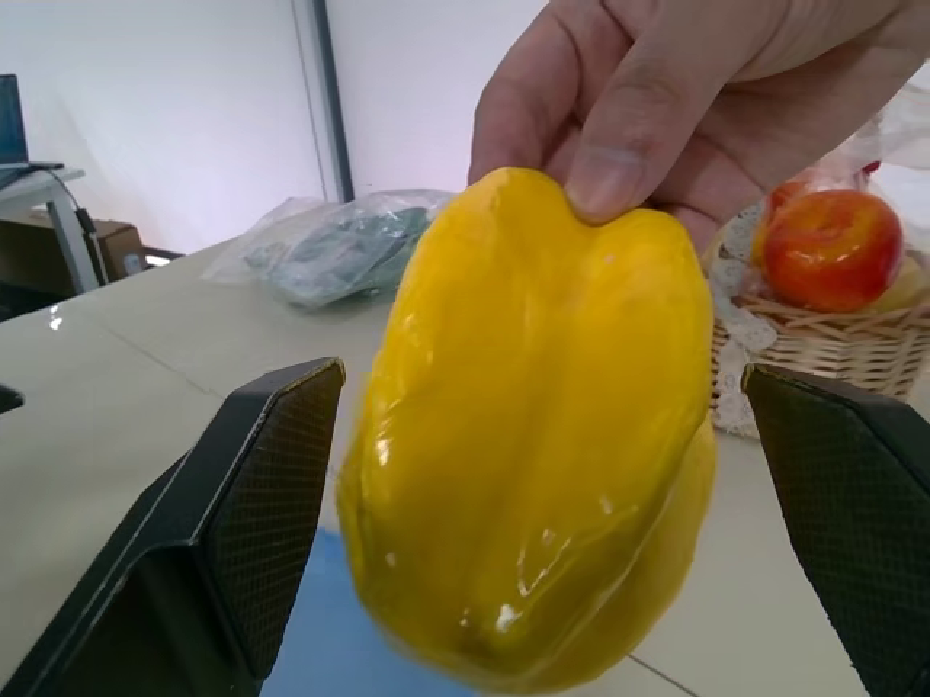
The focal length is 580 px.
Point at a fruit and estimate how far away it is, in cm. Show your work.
Location: (834, 243)
Endpoints: (834, 190), (834, 311)
Apparent size = 311 − 190 = 121 px
Actual size ≈ 7.2 cm
Depth = focal length × actual size ÷ apparent size = 580 × 7.2 ÷ 121 = 34.5 cm
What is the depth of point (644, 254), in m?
0.102
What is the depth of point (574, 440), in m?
0.082
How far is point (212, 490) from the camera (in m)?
0.061
